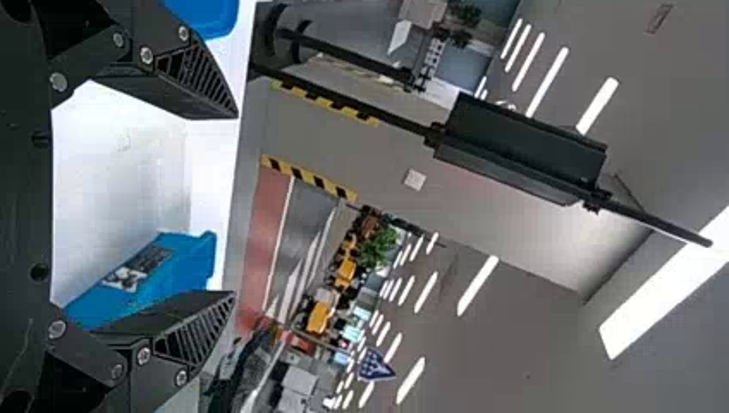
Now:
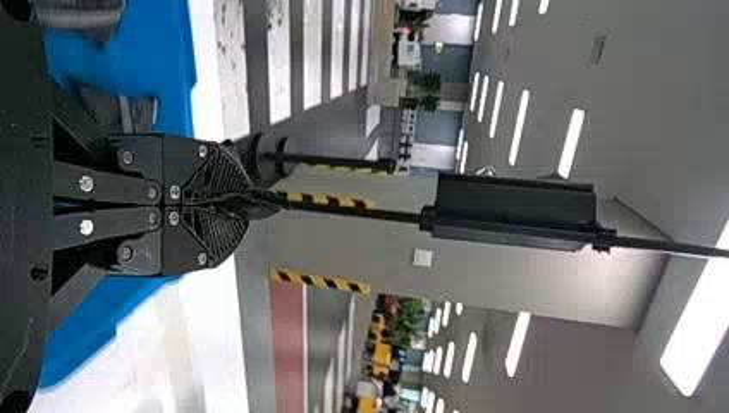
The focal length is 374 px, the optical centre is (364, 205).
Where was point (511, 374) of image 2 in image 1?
[459, 313]
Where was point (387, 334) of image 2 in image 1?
[356, 254]
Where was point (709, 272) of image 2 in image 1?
[679, 259]
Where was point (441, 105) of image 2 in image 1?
[471, 44]
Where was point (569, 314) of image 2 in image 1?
[535, 268]
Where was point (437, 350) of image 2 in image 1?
[397, 280]
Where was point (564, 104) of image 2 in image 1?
[601, 70]
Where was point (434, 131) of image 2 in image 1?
[456, 71]
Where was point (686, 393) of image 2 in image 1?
[612, 356]
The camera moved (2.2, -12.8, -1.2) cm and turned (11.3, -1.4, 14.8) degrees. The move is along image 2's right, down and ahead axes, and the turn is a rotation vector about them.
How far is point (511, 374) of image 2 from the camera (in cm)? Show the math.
In image 1: (459, 313)
Lens distortion: small
With the camera's turn undone = (459, 313) rotated by (-11.3, 1.4, -14.8) degrees = (513, 367)
Disparity in y = 367 - 374 = -7 px, too small to triangulate
Estimated depth ~ 511.3 cm
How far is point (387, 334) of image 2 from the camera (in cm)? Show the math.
In image 1: (356, 254)
Lens distortion: small
With the camera's turn undone = (356, 254) rotated by (-11.3, 1.4, -14.8) degrees = (388, 330)
Disparity in y = 330 - 334 = -4 px, too small to triangulate
Estimated depth ~ 1192.3 cm
